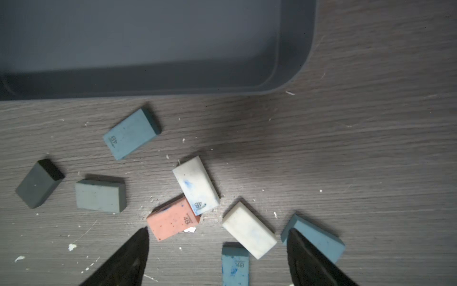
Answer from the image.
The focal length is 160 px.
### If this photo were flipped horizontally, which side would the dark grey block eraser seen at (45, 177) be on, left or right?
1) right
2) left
1

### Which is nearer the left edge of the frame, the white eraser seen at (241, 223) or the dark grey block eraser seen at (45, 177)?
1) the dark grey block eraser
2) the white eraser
1

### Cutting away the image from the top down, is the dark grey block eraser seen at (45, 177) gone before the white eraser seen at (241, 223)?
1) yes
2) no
1

